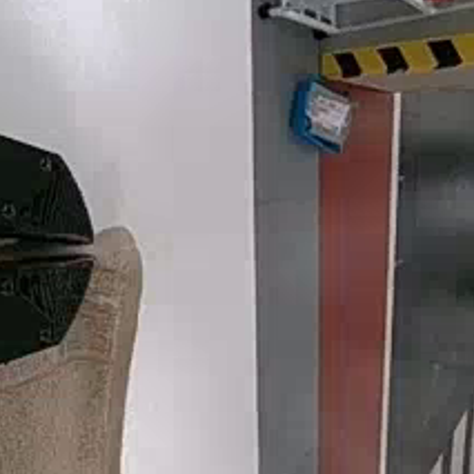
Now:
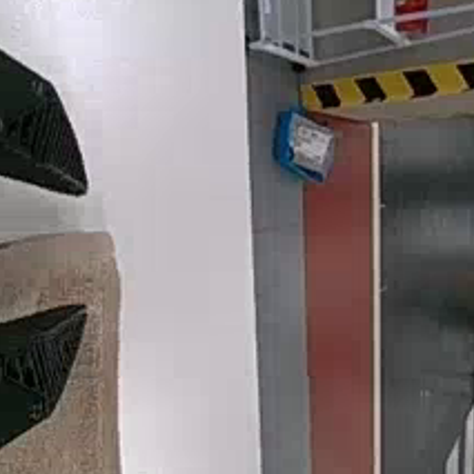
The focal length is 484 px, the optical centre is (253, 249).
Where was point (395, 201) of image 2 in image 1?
[414, 174]
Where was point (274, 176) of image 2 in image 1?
[290, 147]
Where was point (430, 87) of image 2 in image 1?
[455, 58]
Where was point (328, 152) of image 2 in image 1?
[345, 123]
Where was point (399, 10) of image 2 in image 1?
out of view
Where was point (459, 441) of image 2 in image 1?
[467, 414]
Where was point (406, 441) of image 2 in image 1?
[414, 412]
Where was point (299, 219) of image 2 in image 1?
[315, 190]
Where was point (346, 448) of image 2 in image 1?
[353, 416]
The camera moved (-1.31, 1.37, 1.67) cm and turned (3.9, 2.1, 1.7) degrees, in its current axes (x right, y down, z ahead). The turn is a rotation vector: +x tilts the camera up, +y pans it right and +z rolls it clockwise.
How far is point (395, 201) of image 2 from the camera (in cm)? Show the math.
In image 1: (414, 174)
Lens distortion: small
With the camera's turn undone = (414, 174) rotated by (-3.9, -2.1, -1.7) degrees = (392, 204)
Shift in x = 392 − 395 = -3 px, too small to triangulate
Estimated depth ≈ 317.0 cm
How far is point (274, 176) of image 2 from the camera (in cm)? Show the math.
In image 1: (290, 147)
Lens distortion: small
With the camera's turn undone = (290, 147) rotated by (-3.9, -2.1, -1.7) degrees = (269, 180)
Shift in x = 269 − 274 = -5 px, too small to triangulate
Estimated depth ≈ 189.5 cm
